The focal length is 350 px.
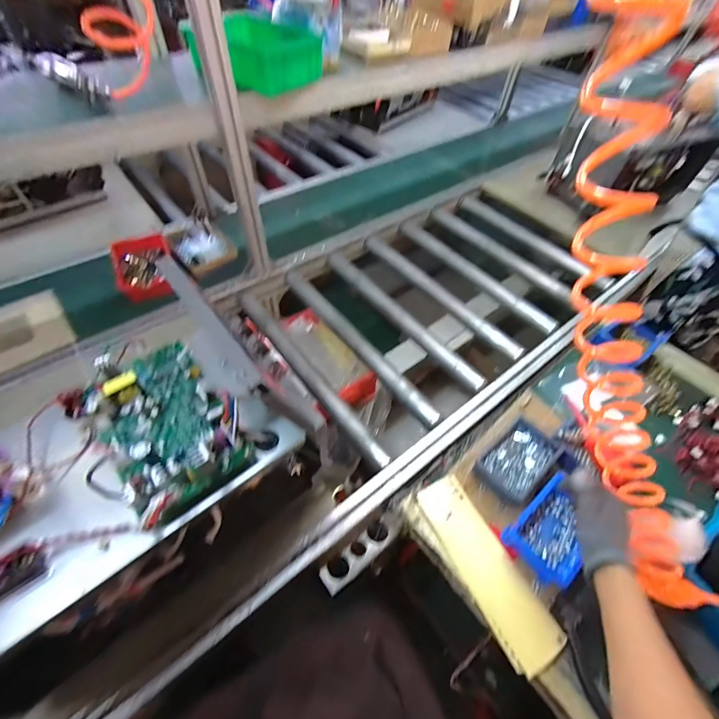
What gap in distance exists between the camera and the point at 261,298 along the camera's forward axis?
39.23 inches

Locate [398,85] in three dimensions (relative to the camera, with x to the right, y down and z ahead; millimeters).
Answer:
(102, -725, 915)

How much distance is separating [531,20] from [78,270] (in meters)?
1.51

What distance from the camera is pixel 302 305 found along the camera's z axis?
3.642ft

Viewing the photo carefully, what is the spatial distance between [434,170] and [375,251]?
0.54 metres

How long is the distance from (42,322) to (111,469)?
2.377ft

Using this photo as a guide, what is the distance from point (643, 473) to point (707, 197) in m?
1.01

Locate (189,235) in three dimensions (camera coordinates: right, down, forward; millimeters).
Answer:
(-494, -361, 1006)

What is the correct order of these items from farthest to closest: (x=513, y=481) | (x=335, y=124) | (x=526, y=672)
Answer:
(x=335, y=124)
(x=513, y=481)
(x=526, y=672)

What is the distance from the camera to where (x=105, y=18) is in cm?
55.0

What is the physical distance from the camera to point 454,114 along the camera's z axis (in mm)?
1766

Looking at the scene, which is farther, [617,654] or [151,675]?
[151,675]

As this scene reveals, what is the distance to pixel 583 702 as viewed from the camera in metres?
0.46

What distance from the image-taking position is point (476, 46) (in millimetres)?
1006

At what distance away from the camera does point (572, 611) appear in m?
0.52

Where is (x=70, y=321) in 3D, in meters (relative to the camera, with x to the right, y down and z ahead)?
(-0.712, -0.093, 0.854)

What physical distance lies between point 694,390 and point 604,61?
4.238 feet

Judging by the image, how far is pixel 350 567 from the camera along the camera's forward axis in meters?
0.60

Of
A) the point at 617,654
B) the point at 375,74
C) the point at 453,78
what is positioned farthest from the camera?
the point at 453,78

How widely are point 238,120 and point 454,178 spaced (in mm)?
1018

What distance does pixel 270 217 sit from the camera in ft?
3.59

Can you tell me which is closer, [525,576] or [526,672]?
[526,672]

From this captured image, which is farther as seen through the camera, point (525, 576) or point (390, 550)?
point (390, 550)
